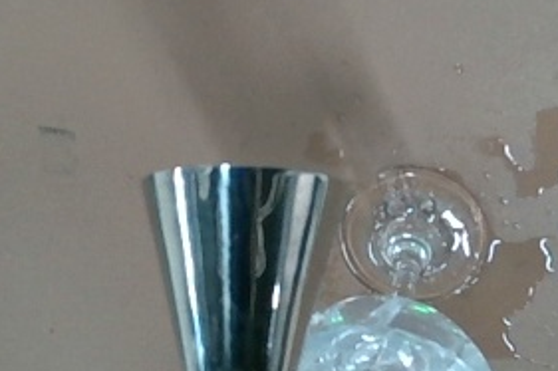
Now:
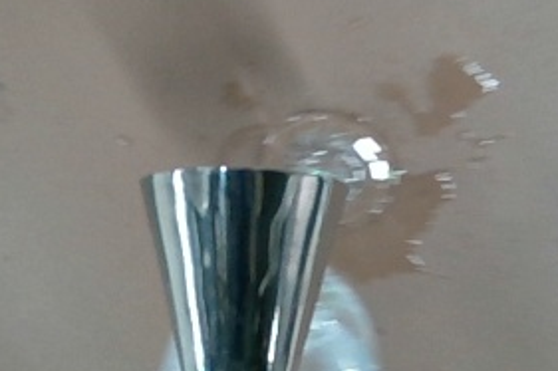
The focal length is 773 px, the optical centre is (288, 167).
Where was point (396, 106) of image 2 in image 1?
[496, 163]
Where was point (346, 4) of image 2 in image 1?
[448, 50]
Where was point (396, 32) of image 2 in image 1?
[500, 81]
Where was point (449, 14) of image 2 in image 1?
out of view
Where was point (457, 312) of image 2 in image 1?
out of view
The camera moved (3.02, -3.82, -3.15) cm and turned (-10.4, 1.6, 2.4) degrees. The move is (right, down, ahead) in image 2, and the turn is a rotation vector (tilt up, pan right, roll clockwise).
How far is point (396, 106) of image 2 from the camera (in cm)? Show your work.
In image 1: (496, 163)
Lens distortion: small
Corrected for the turn = (496, 163) rotated by (10.4, -1.6, -2.4) degrees = (473, 13)
Parallax in y = 13 - 106 = -93 px
Pixels from centre = 13 - 167 = -154 px
Depth = (focal length × move down - pixels from centre × move ahead) / parallax = (773 × (-3.82) - (-154) × (-3.15)) / (-93) = (-2952.86 - 485.1) / (-93) = -3437.96 / (-93) = 37.0 cm
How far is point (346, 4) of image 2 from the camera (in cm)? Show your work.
In image 1: (448, 50)
Lens distortion: small
Corrected for the turn = (448, 50) rotated by (10.4, -1.6, -2.4) degrees = (424, -105)
Parallax in y = -105 - 4 = -109 px
Pixels from centre = -105 - 167 = -272 px
Depth = (focal length × move down - pixels from centre × move ahead) / parallax = (773 × (-3.82) - (-272) × (-3.15)) / (-109) = (-2952.86 - 856.8) / (-109) = -3809.66 / (-109) = 35.0 cm
